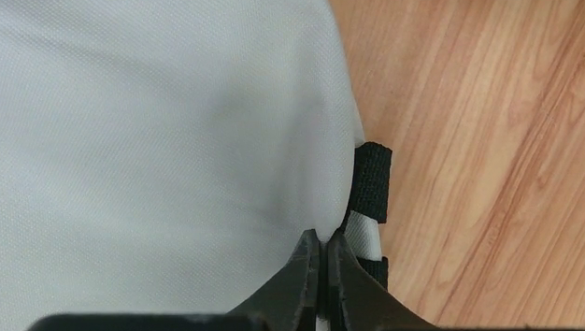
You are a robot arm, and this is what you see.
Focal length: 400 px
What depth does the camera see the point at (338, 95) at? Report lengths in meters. 0.150 m.
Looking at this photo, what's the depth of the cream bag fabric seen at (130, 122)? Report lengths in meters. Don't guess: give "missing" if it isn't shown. 0.158 m.
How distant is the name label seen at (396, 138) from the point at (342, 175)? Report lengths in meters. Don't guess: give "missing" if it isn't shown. missing
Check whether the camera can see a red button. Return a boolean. False
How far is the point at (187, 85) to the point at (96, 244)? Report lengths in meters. 0.073 m.
